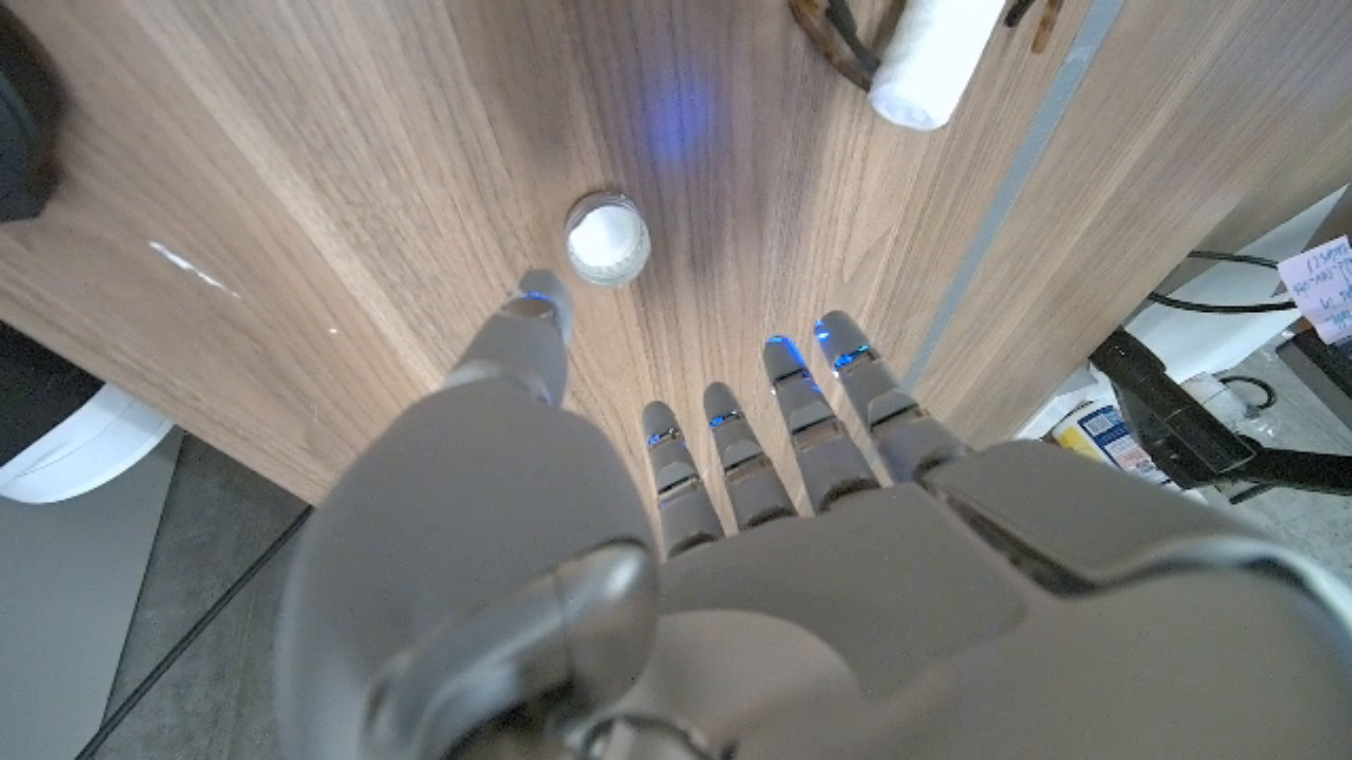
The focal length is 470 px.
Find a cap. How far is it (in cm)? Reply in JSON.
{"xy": [607, 239], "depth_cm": 20.4}
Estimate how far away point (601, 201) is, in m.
0.195
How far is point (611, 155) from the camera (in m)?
0.191
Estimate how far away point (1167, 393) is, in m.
0.521
